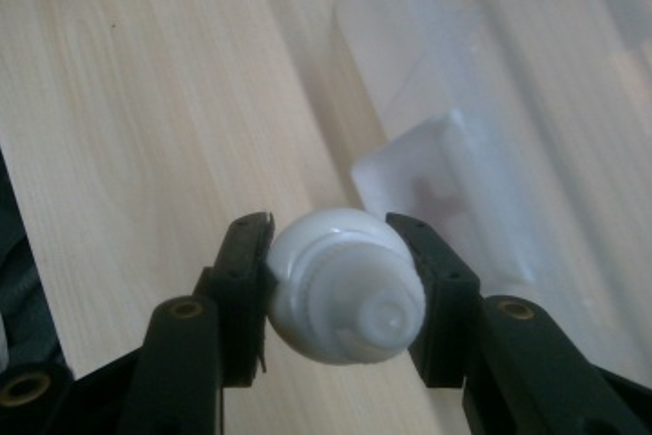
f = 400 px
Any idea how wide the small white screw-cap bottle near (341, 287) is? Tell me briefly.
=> roughly 2.9cm
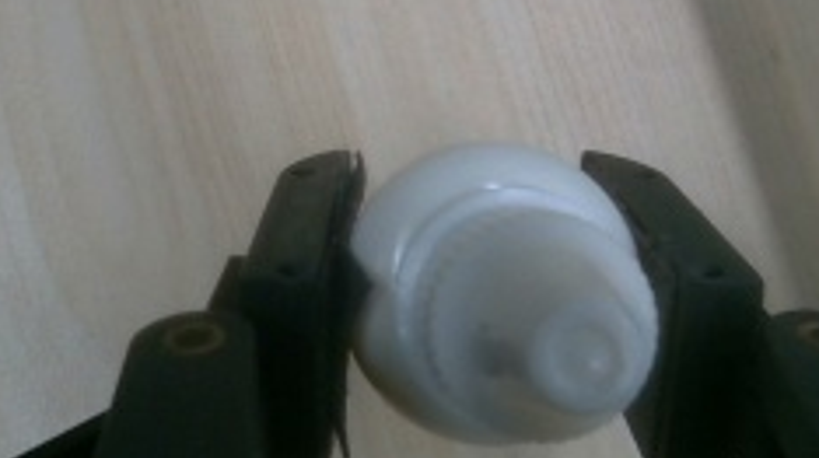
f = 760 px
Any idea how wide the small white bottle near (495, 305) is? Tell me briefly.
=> roughly 2.9cm
